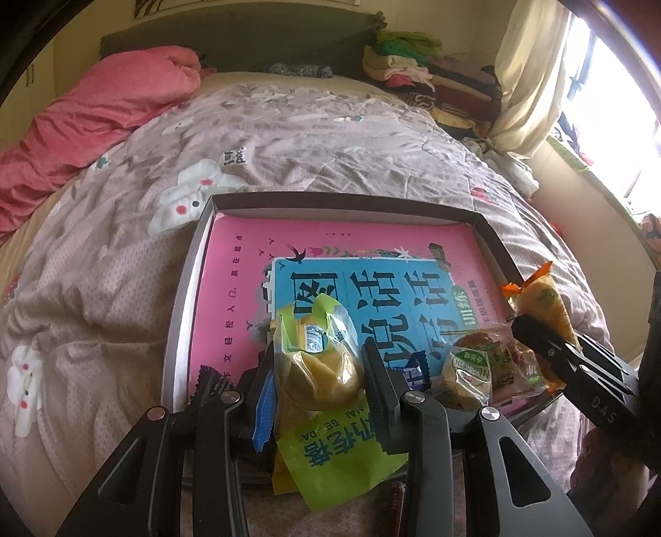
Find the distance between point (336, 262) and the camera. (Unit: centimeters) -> 21.9 centimeters
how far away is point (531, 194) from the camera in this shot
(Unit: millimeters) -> 1001 millimeters
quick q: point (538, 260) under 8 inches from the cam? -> no
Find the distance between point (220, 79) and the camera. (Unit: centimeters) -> 95.6 centimeters
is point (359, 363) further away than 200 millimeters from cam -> no
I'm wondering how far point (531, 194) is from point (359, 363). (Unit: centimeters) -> 152.8 centimeters
